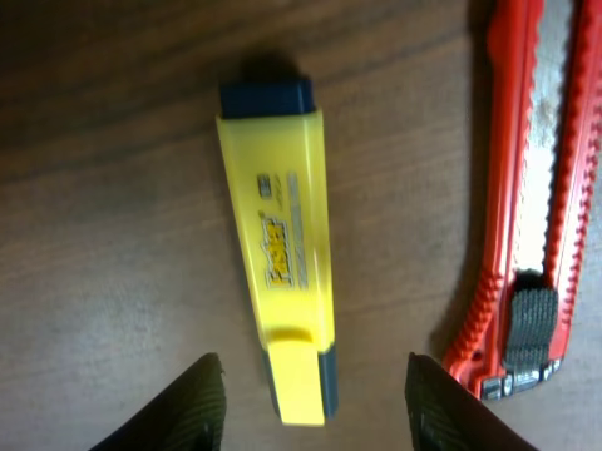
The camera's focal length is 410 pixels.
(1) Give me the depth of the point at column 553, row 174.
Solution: around 101 millimeters
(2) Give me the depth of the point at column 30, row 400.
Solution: around 178 millimeters
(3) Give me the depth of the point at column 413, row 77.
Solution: around 100 millimeters
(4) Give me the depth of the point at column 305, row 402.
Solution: around 140 millimeters
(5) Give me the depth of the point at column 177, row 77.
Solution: around 106 millimeters
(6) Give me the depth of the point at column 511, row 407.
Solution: around 154 millimeters
